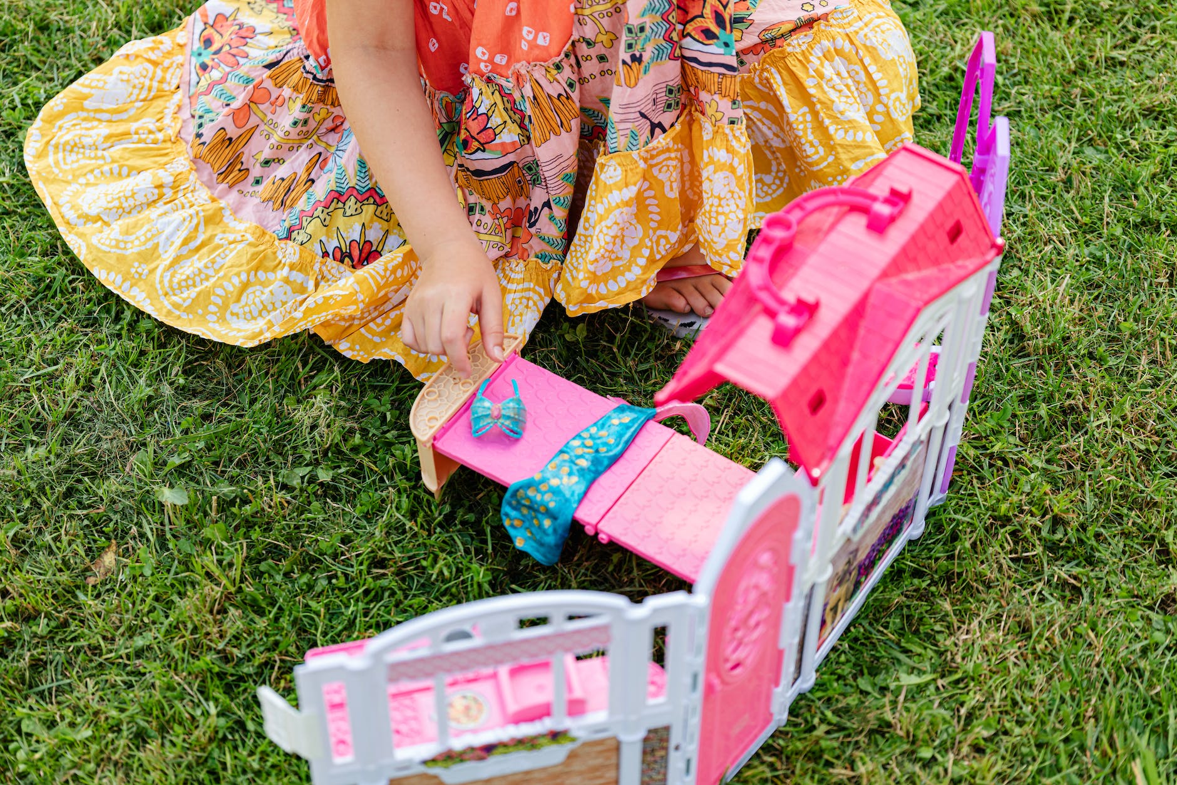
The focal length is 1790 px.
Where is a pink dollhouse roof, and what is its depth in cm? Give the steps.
Position in the image: (845, 303)
Endpoints: (659, 405), (968, 178)
Span in pixels = √((968 - 659)² + (405 - 178)²) = 383 px
Physical span ≈ 25.0 cm
Distance from the camera = focal length · physical span / span in pixels = 1790 · 25.0 / 383 = 116.8 cm
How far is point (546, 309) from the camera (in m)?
1.617
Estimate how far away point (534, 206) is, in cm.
156.5
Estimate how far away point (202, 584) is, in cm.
141.9
